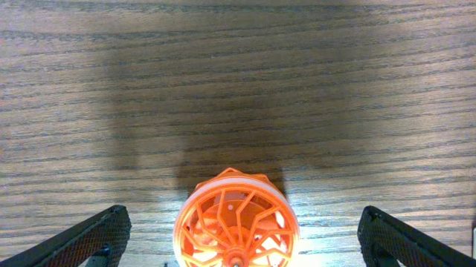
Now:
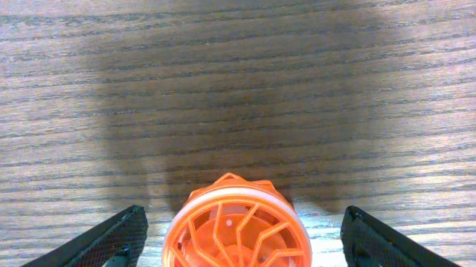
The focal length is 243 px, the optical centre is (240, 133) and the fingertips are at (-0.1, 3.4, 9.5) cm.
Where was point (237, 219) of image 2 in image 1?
[237, 204]
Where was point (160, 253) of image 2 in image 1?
[169, 237]
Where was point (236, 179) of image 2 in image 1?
[236, 173]
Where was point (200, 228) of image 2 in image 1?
[206, 211]
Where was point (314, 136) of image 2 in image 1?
[304, 136]
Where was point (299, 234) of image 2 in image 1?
[288, 217]
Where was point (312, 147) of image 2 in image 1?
[302, 146]
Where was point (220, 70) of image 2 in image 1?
[223, 80]
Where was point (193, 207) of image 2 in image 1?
[199, 194]
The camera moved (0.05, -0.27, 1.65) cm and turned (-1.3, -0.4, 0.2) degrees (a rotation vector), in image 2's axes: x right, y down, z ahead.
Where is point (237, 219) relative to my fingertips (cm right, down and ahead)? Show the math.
Same point in image 1: (237, 204)
Lens distortion: small
With the camera's turn undone = (237, 204) rotated by (1.3, 0.4, -0.2) degrees = (239, 198)
Disparity in y = 198 - 219 = -21 px
Pixels from centre = 198 - 133 = 65 px
Depth = (focal length · move down - pixels from centre · move ahead) / disparity = (243 · (-0.27) - 65 · 1.65) / (-21) = (-65.61 - 107.25) / (-21) = -172.86 / (-21) = 8.2 cm
Right of the camera = (x - centre x) · depth / focal length = (237 - 240) · 8.2 / 243 = -0.1 cm
Down from the camera = (y - centre y) · depth / focal length = (219 - 133) · 8.2 / 243 = 2.9 cm
From the fingertips = (right, down, depth) - fingertips = (-0.1, 2.9, 8.2) - (-0.1, 3.4, 9.5) = (0.0, -0.5, -1.3) cm
Between the fingers? yes
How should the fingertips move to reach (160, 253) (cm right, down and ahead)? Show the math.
Same point in image 1: (169, 237)
Lens distortion: small
With the camera's turn undone = (169, 237) rotated by (1.3, 0.4, -0.2) degrees = (172, 231)
Disparity in y = 231 - 253 = -22 px
Pixels from centre = 231 - 133 = 98 px
Depth = (focal length · move down - pixels from centre · move ahead) / disparity = (243 · (-0.27) - 98 · 1.65) / (-22) = (-65.61 - 161.7) / (-22) = -227.31 / (-22) = 10.3 cm
Right of the camera = (x - centre x) · depth / focal length = (160 - 240) · 10.3 / 243 = -3.4 cm
Down from the camera = (y - centre y) · depth / focal length = (253 - 133) · 10.3 / 243 = 5.1 cm
From the fingertips = (right, down, depth) - fingertips = (-3.4, 5.1, 10.3) - (-0.1, 3.4, 9.5) = (-3.3, 1.7, 0.8) cm
Between the fingers? no
